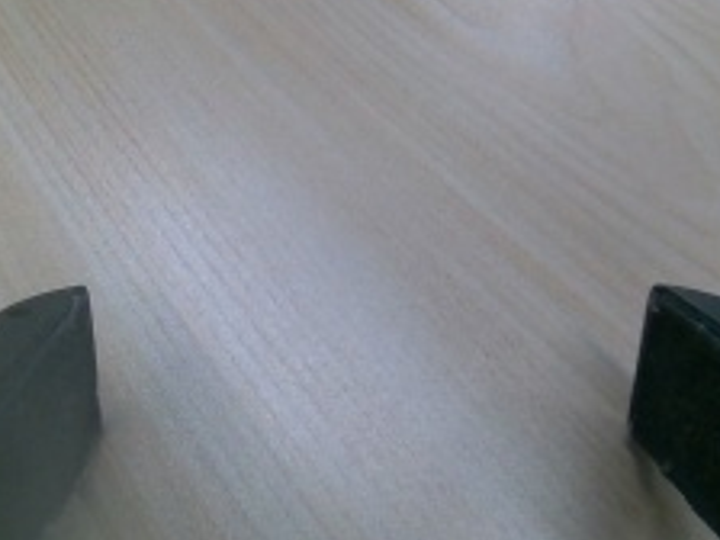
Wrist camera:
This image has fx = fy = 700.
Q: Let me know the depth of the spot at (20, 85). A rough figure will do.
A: 133 millimeters
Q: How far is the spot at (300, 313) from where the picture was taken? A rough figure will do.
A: 112 millimeters
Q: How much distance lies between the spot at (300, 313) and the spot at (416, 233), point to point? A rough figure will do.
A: 25 millimeters
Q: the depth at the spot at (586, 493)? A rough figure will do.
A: 101 millimeters
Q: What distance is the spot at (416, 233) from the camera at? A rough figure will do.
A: 122 millimeters
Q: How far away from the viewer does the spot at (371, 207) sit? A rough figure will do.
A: 124 millimeters
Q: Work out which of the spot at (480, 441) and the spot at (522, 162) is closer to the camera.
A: the spot at (480, 441)
